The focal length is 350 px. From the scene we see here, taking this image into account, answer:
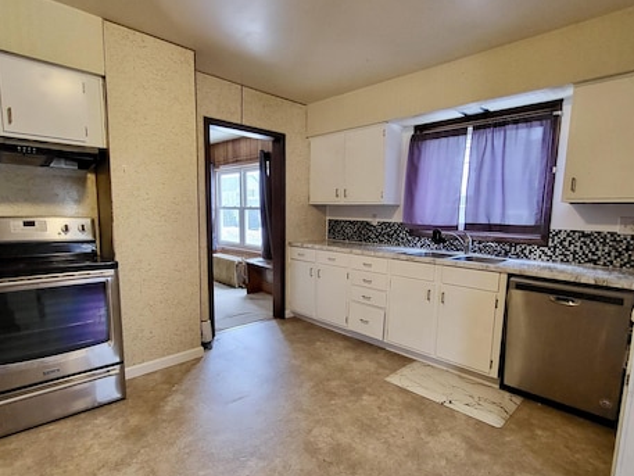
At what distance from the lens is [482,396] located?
247 centimetres

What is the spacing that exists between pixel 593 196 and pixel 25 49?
12.2 feet

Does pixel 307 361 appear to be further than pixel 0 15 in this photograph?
Yes

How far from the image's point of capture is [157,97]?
2715 mm

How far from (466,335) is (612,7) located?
2.26m

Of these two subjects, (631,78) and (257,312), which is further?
(257,312)

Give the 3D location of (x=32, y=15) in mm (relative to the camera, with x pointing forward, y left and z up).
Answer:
(2209, 1740, 1343)

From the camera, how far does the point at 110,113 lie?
2.50 metres

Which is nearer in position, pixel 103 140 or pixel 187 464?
pixel 187 464

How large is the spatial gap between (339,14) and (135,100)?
1549mm

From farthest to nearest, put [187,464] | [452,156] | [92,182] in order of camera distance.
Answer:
1. [452,156]
2. [92,182]
3. [187,464]

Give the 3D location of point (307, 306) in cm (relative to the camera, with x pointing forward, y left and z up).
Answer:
(400, 12, -80)

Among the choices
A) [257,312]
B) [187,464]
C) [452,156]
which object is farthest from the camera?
[257,312]

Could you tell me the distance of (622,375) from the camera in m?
2.08

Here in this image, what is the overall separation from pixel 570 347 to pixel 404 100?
7.88ft

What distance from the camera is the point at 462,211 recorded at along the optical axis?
3.36m

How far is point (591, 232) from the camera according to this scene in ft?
8.65

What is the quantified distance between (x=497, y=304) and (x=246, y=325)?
2.58 meters

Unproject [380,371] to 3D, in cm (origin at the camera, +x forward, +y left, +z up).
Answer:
(285, -53, -112)

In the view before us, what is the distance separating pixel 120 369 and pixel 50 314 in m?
0.56

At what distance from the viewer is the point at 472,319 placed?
2.65m

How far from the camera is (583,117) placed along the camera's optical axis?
96.5 inches

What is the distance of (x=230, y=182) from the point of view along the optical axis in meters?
6.80
